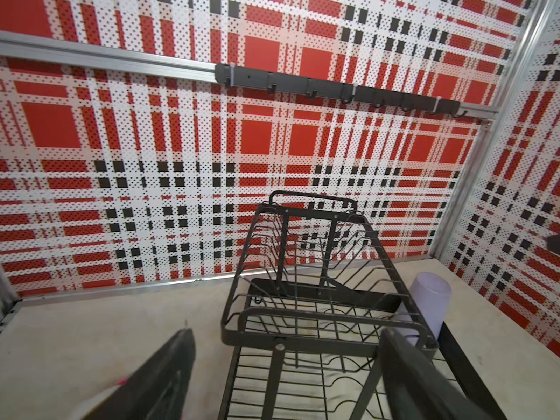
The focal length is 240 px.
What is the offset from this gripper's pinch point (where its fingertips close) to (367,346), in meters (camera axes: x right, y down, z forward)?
(0.079, 0.068, 0.121)

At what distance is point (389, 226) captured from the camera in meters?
0.777

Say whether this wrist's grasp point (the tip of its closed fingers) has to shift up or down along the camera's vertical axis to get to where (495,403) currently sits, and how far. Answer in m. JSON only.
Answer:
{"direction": "down", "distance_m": 0.232}

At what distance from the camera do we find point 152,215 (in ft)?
1.797

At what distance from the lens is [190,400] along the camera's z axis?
1.247ft

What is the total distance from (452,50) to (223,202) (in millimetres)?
648

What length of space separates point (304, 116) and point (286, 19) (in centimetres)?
17.1

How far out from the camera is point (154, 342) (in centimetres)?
45.4

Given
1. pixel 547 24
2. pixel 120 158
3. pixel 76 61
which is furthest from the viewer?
pixel 547 24

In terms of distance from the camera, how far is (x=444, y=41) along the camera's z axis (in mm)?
536

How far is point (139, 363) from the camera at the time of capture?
0.421 meters

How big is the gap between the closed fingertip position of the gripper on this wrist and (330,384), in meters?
0.400

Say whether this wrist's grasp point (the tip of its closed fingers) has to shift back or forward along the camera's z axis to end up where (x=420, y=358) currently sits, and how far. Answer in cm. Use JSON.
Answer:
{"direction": "back", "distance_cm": 2.0}

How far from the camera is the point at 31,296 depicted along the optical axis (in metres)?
0.541

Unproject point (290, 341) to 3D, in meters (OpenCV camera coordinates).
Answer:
(0.010, 0.111, 0.215)

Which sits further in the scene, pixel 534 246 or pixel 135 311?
pixel 534 246

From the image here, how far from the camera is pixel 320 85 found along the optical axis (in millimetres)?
471

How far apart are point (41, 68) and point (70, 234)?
0.298 meters

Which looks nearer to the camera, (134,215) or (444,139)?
(134,215)

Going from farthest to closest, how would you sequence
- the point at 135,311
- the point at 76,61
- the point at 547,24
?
the point at 547,24 → the point at 135,311 → the point at 76,61

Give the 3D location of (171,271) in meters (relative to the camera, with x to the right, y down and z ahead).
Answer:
(-0.285, 0.150, 0.629)

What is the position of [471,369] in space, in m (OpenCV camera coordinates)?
(0.334, 0.261, 0.405)

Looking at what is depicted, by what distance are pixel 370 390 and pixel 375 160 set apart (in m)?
0.535

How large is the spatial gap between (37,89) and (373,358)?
60.8 centimetres

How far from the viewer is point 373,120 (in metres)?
0.587

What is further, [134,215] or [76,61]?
[134,215]

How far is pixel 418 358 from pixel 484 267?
87.8 centimetres
